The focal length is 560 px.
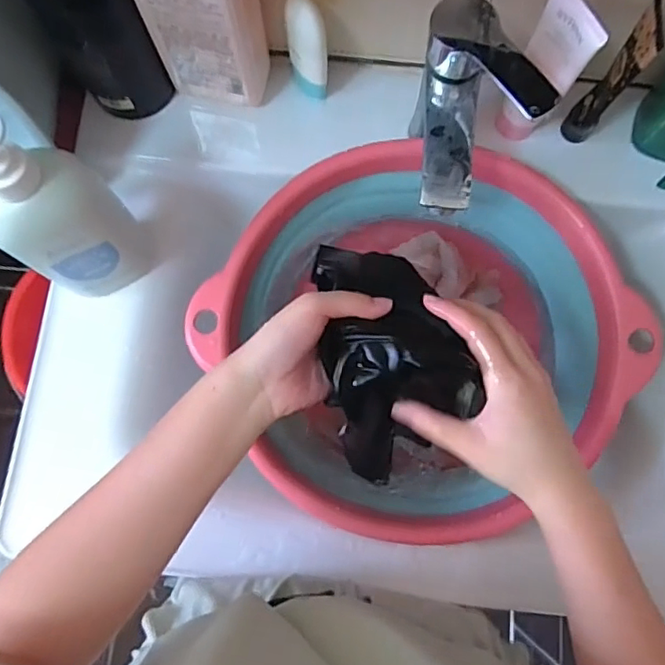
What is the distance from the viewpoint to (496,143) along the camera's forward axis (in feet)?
1.82

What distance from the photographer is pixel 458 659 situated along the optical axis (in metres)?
0.32

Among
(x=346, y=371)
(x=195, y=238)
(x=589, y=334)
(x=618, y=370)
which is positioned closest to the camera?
(x=346, y=371)

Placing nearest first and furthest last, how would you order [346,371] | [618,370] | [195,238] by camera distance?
[346,371] → [618,370] → [195,238]

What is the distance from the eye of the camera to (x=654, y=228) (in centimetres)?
57.7

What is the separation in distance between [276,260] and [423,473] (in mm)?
245

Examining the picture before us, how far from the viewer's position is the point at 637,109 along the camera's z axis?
554 mm

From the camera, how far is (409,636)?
0.33 meters

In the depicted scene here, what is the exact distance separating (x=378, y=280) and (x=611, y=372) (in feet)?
0.78

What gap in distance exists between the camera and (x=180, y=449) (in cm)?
33.2

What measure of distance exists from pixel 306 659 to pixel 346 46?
495 millimetres

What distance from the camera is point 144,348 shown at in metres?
0.57

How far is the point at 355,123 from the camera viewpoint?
58.2 centimetres

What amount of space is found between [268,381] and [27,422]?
29.6 cm

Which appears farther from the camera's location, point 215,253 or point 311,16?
point 215,253

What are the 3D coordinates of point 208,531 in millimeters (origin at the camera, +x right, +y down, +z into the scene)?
(-107, 172, 488)

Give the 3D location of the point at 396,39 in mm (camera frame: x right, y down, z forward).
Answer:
(59, -266, 505)

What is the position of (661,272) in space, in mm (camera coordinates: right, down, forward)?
(335, -62, 564)

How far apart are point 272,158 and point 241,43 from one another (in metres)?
0.15

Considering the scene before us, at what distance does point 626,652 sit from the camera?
32.8 centimetres

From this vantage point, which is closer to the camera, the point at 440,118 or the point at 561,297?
the point at 440,118

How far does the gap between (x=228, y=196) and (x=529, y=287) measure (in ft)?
1.09

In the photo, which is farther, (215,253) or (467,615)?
(215,253)
